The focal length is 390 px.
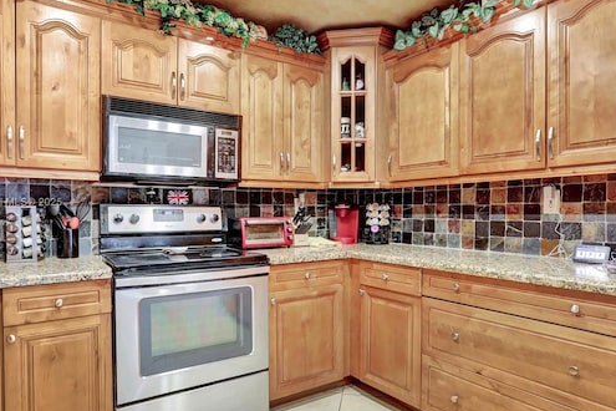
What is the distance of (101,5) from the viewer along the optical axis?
1.91 m

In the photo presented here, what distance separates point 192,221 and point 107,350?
0.90 metres

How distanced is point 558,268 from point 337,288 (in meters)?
1.16

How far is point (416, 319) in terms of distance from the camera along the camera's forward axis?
2.12 metres

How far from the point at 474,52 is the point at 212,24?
1462 millimetres

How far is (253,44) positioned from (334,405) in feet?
7.27

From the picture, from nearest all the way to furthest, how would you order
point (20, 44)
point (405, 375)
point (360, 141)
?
point (20, 44) < point (405, 375) < point (360, 141)

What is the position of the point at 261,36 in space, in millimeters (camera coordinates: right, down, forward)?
(-286, -1043, 2416)

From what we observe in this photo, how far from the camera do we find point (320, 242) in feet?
8.94

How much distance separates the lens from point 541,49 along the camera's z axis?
6.12 feet

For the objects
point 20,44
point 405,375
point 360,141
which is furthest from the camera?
point 360,141

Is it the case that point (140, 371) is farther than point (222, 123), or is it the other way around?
point (222, 123)

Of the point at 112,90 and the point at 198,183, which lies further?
the point at 198,183

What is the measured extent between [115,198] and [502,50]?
2238mm

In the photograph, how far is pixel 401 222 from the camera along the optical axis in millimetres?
2881

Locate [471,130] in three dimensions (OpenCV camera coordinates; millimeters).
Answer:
(897, -416, 2180)

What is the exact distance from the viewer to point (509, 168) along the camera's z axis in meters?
2.01

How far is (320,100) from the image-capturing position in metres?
2.71

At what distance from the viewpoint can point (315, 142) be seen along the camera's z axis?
106 inches

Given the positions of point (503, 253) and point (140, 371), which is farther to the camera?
point (503, 253)

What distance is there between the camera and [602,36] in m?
1.66

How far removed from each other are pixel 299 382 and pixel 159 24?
7.03 ft

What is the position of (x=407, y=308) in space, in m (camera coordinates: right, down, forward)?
(0.54, 0.56, 2.16)
